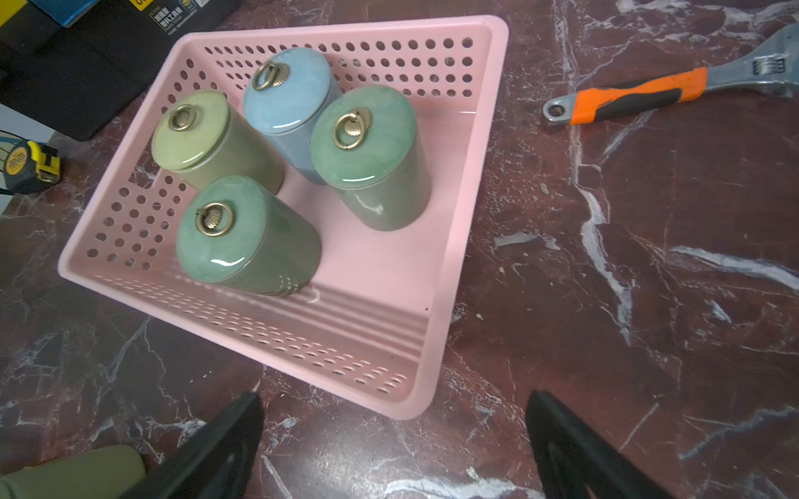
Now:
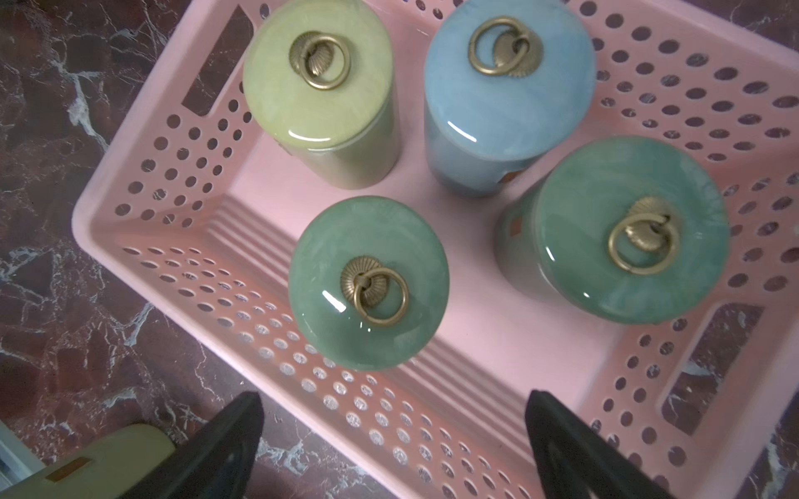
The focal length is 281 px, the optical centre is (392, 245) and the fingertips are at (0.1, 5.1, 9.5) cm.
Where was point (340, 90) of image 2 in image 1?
[193, 128]
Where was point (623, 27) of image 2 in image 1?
[356, 47]
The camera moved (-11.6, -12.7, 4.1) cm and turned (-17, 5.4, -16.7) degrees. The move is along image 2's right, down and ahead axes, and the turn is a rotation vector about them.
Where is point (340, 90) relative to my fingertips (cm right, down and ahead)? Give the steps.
Match in image 1: (193, 128)
Lens distortion: small
Corrected for the turn = (193, 128) rotated by (17, -5.4, 16.7) degrees = (165, -85)
Disparity in x = 165 - 340 = -175 px
Pixels from centre = 165 - 392 = -227 px
Depth = (focal length × move right - pixels from centre × move ahead) / disparity = (281 × (-11.6) - (-227) × 4.1) / (-175) = (-3259.6 - (-930.7)) / (-175) = -2328.9 / (-175) = 13.3 cm
Right of the camera ≈ -2.5 cm
Down from the camera ≈ -6.9 cm
Offset = (right, down, depth) - fingertips = (-2.5, -6.9, 13.3) - (0.1, 5.1, 9.5) = (-2.6, -12.0, 3.8) cm
Is that point where the fingertips would close? no
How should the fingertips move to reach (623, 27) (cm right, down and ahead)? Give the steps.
Match in image 1: (356, 47)
Lens distortion: small
Corrected for the turn = (356, 47) rotated by (17, -5.4, 16.7) degrees = (406, -126)
Disparity in x = 406 - 623 = -217 px
Pixels from centre = 406 - 392 = 14 px
Depth = (focal length × move right - pixels from centre × move ahead) / disparity = (281 × (-11.6) - 14 × 4.1) / (-217) = (-3259.6 - 57.4) / (-217) = -3317 / (-217) = 15.3 cm
Right of the camera ≈ 12.7 cm
Down from the camera ≈ -11.1 cm
Offset = (right, down, depth) - fingertips = (12.7, -11.1, 15.3) - (0.1, 5.1, 9.5) = (12.6, -16.2, 5.8) cm
Is that point where the fingertips would close? no
